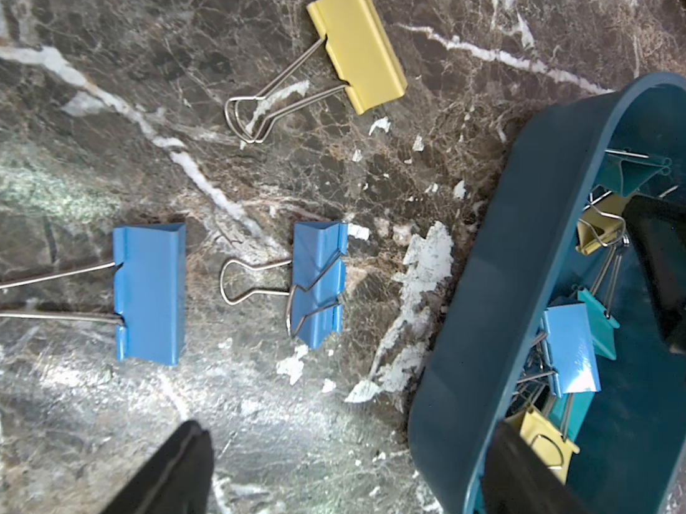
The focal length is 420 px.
Would the tool's pointing direction hit within 5 centimetres of the blue binder clip at pixel <149, 247>? Reply YES or NO.
Answer:
NO
In the wrist camera, up or down from the end effector centerline, how far is the yellow binder clip at pixel <344, 16>?
Answer:
up: 7.5 centimetres
what's the forward distance to the blue binder clip at pixel <149, 247> from the fingertips along the tool axis
Answer:
7.5 centimetres
